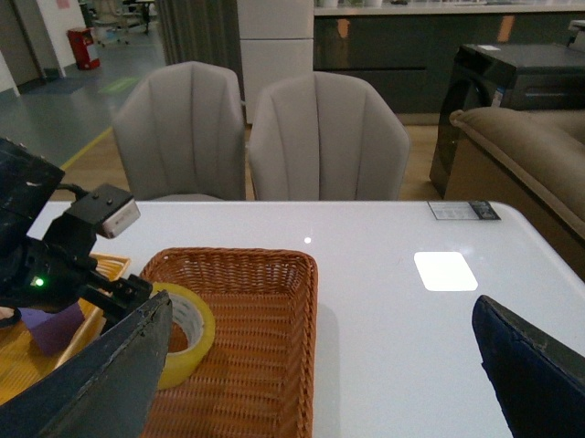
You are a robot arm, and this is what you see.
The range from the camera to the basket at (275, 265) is 53.8cm.
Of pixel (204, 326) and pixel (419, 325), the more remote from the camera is pixel (419, 325).
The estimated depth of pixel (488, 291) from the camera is 59.8cm.
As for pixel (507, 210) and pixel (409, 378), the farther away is pixel (507, 210).
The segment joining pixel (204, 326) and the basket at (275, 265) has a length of 14.3cm.
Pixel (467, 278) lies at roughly 62.5cm from the camera.
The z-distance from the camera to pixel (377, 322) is 52.5cm.
